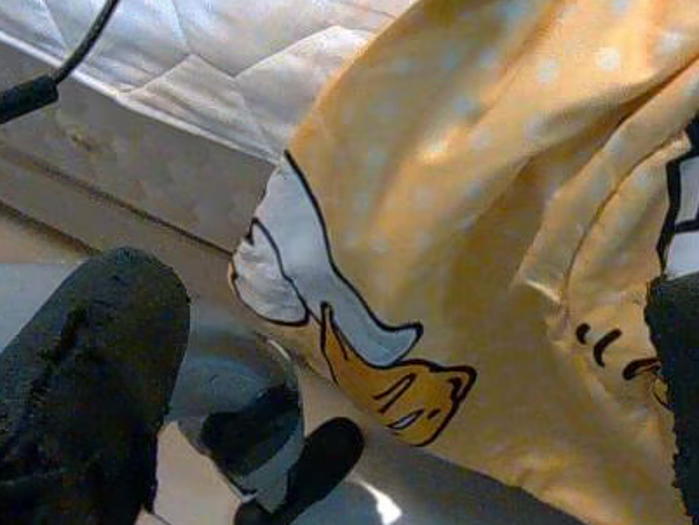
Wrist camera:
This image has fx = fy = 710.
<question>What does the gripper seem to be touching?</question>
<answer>Yellow printed fabric</answer>
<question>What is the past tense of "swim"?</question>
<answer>The past tense of "swim" is "swam".</answer>
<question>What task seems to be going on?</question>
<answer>The gripper seems to be handling bedding, perhaps to tidy or move it.</answer>
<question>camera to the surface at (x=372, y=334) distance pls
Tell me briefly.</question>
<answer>It's 45.0 centimeters away.</answer>
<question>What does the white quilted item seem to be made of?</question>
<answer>It seems to be made of padded, stitched fabric.</answer>
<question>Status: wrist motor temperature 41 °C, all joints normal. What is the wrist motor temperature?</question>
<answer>The wrist motor temperature is 41 °C.</answer>
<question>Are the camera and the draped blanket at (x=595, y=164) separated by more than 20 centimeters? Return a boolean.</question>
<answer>True</answer>
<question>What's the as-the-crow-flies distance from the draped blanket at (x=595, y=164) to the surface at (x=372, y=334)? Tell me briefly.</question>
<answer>18.3 centimeters or so.</answer>
